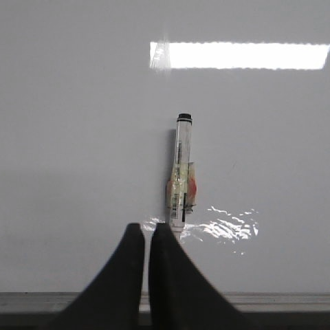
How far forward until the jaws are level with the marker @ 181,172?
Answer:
Approximately 20.0 cm.
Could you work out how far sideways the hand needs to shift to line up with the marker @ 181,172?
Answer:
3.4 cm right.
